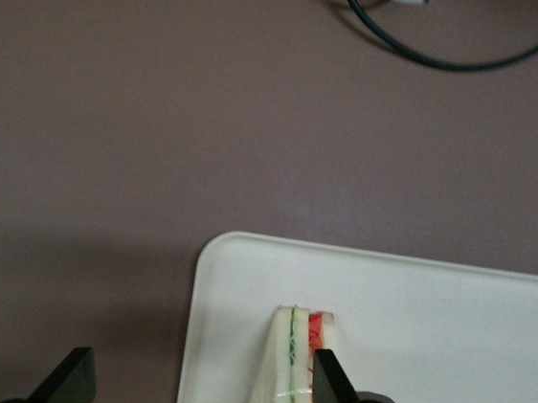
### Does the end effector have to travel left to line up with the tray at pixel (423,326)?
no

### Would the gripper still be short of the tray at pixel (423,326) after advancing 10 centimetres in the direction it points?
yes

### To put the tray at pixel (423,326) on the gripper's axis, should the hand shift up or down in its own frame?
down

